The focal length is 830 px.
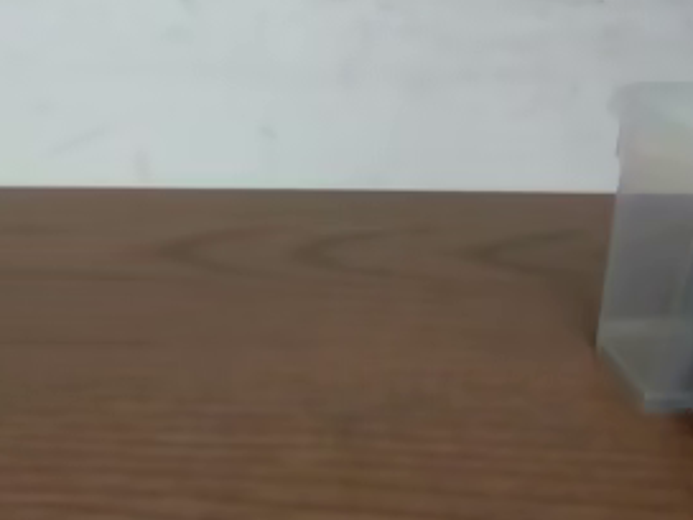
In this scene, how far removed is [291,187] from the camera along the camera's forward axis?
624 millimetres

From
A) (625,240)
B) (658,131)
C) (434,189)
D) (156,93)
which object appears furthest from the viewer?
(434,189)

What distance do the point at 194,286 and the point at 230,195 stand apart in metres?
0.137

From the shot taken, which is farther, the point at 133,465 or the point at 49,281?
the point at 49,281

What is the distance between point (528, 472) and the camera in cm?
35.8

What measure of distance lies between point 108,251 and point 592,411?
307 mm

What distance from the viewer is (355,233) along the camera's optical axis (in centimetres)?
56.5

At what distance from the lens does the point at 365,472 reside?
352 millimetres

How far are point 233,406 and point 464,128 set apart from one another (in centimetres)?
31.2

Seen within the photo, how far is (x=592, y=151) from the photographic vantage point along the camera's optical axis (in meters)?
0.630

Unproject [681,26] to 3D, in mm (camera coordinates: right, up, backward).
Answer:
(231, 159, -592)

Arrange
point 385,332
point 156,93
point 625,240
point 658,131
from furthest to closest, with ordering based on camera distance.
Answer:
point 156,93, point 385,332, point 625,240, point 658,131

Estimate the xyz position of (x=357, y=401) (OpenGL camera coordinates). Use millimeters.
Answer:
(5, -69, -397)

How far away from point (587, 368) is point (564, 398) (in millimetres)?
33

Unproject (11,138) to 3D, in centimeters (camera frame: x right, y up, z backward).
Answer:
(-23.7, 8.5, -58.8)

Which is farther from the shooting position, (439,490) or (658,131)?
(658,131)

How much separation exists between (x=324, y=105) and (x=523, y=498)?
0.341 metres

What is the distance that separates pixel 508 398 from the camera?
40.6cm

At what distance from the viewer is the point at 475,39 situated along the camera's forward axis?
1.914 ft

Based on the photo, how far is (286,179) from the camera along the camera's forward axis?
62.1 centimetres

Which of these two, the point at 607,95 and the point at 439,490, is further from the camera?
the point at 607,95

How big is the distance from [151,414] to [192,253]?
0.164m

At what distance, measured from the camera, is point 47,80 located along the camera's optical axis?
22.50 inches
